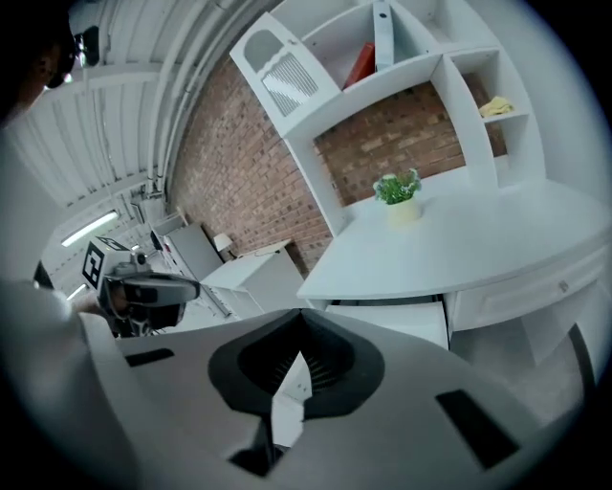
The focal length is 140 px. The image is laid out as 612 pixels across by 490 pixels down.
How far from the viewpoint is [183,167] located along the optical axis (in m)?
1.640

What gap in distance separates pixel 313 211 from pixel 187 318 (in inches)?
146.53

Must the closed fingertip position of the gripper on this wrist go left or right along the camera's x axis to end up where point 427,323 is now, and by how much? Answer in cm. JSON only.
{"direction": "right", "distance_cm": 34.6}

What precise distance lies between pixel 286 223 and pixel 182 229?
1.781m

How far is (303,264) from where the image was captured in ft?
4.454

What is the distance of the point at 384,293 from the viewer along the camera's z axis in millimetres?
267

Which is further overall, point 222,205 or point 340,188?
point 222,205

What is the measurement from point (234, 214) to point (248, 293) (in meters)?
0.993

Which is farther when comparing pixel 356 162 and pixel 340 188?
pixel 340 188

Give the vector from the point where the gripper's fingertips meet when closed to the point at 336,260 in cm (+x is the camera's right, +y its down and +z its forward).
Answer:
(12.2, 2.2, 38.6)

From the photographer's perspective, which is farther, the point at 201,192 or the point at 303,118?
the point at 201,192

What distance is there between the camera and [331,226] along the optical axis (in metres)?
0.666

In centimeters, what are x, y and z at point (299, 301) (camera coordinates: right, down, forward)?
(-2.9, 53.9, 117.8)

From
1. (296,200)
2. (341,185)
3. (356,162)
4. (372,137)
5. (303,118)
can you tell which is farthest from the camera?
(296,200)

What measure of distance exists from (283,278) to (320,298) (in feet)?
2.534

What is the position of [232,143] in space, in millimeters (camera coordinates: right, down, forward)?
(-620, -849, 1060)

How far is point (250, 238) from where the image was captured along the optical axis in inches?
62.65

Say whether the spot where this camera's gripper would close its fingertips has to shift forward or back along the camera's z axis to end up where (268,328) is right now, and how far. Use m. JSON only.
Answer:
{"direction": "back", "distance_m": 0.030}

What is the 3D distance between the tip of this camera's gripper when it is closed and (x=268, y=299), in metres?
0.953

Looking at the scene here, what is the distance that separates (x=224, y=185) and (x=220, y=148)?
0.376 metres

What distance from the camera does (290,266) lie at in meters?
1.182

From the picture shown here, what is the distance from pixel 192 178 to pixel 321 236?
1950 millimetres

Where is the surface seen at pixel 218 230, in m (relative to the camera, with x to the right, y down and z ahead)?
(-1.209, -0.130, 1.886)

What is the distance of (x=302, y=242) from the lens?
1.230 metres

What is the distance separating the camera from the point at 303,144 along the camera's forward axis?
0.657m

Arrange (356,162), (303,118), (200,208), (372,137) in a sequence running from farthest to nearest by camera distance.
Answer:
(200,208), (356,162), (372,137), (303,118)

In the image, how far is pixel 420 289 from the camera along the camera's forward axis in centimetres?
22.5
